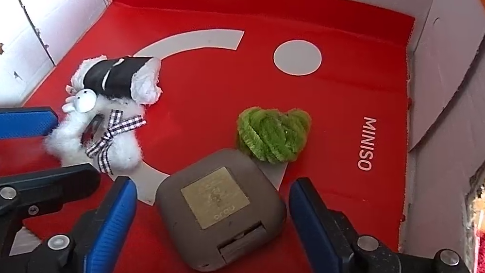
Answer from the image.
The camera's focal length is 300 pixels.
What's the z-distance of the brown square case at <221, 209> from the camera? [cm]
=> 11.6 centimetres.
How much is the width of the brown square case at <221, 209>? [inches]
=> 1.9 inches.
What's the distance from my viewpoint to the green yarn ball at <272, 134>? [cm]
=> 13.2 centimetres.
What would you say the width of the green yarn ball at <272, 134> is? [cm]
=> 3.3 centimetres.
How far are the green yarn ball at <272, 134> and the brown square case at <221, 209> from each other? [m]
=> 0.041 metres.
